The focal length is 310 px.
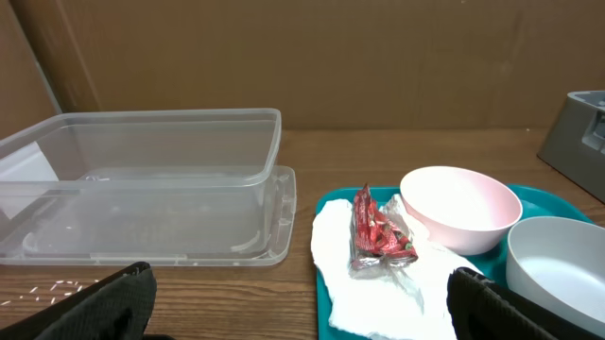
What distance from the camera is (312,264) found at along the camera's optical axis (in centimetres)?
31.7

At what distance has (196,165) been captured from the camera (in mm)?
470

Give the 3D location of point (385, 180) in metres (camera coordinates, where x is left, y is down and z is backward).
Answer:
(-0.119, 0.014, -0.450)

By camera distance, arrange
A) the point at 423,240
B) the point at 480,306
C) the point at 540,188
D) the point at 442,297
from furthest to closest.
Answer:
the point at 540,188, the point at 423,240, the point at 442,297, the point at 480,306

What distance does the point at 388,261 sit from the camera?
0.923 feet

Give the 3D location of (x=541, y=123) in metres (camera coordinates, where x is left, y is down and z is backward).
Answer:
(-0.465, -0.094, -0.596)

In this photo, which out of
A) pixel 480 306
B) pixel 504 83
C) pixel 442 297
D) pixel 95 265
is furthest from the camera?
pixel 504 83

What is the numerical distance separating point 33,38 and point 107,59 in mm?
135

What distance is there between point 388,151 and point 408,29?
208 mm

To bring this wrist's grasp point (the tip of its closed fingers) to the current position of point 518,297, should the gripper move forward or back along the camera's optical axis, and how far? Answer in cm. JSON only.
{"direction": "back", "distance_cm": 2.4}

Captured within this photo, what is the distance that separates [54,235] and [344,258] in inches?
12.04

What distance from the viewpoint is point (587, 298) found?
267mm

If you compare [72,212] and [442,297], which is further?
[72,212]

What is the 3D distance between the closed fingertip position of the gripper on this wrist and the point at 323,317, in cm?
18.0

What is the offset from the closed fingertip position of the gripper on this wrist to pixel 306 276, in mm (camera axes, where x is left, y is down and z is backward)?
(-4, 71, -209)

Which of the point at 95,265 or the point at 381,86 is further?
the point at 381,86

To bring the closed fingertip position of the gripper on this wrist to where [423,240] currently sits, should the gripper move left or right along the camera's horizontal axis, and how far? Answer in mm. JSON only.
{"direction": "right", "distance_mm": 116}

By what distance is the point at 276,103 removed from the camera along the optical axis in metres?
0.601

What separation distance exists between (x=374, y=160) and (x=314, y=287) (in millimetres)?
271

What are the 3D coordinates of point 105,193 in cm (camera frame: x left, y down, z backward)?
(18.2, 2.0, -27.9)

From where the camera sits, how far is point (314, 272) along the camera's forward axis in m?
0.308

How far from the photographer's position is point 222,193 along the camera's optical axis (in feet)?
0.894

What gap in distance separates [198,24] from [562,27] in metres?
0.616

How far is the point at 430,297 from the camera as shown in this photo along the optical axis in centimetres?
25.5

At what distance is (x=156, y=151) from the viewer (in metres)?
0.457

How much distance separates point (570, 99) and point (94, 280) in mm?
645

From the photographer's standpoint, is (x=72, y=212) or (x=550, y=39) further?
(x=550, y=39)
